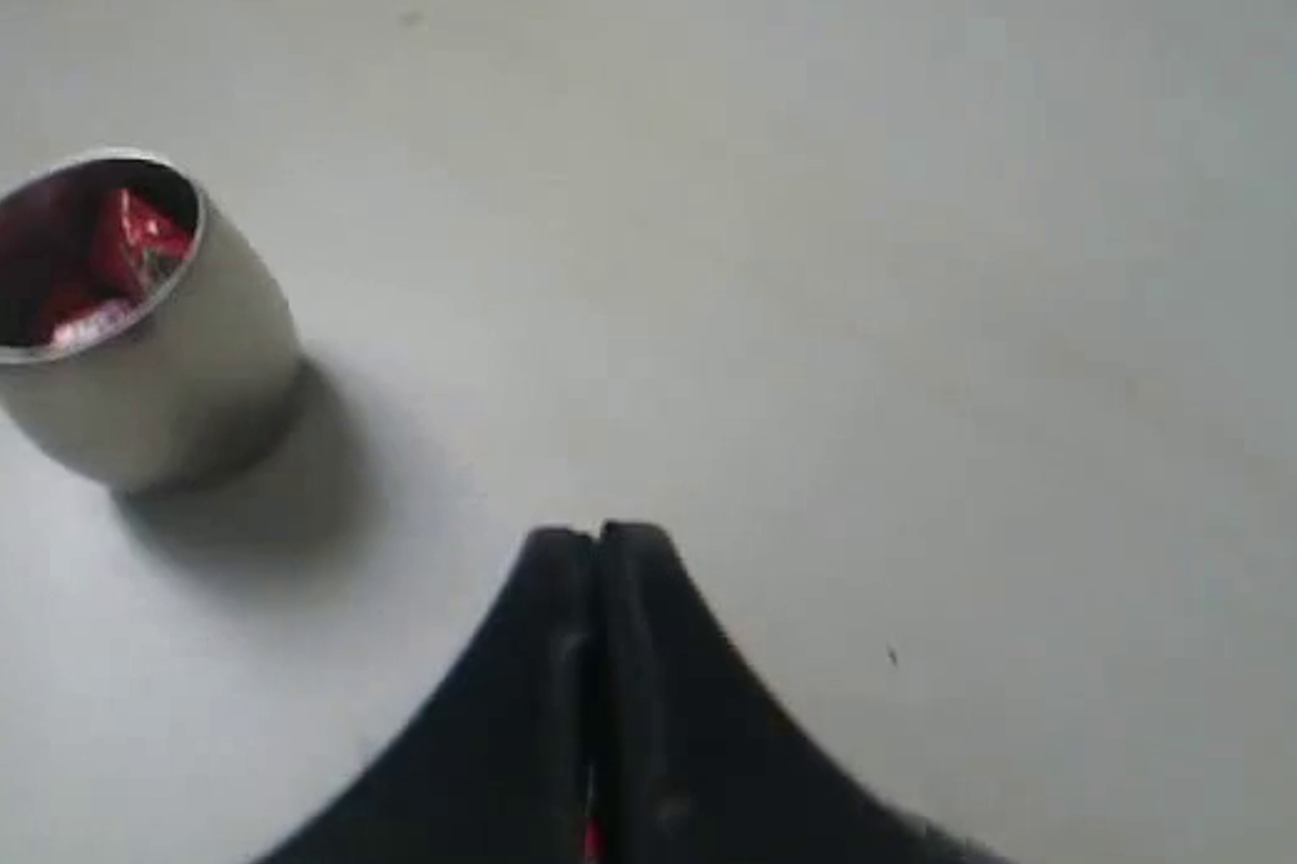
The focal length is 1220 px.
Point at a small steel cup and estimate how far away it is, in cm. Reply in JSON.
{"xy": [177, 394], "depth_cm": 30.1}
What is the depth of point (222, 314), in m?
0.30
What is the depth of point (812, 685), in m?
0.28
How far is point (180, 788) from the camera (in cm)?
28.7
